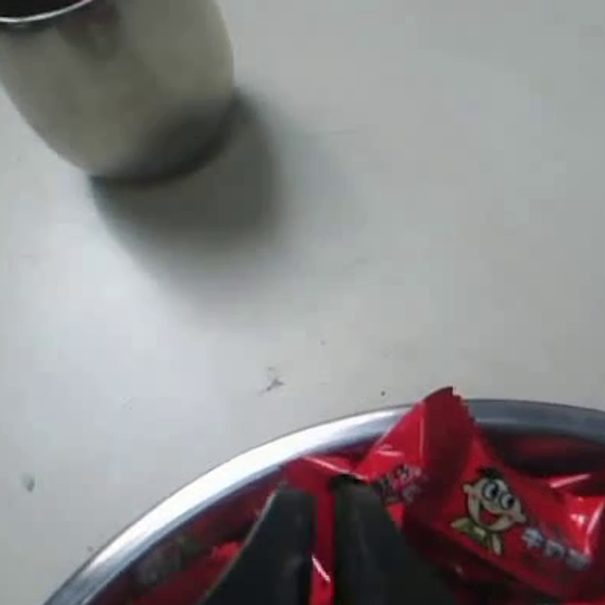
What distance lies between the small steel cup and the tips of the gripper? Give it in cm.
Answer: My estimate: 16.5 cm.
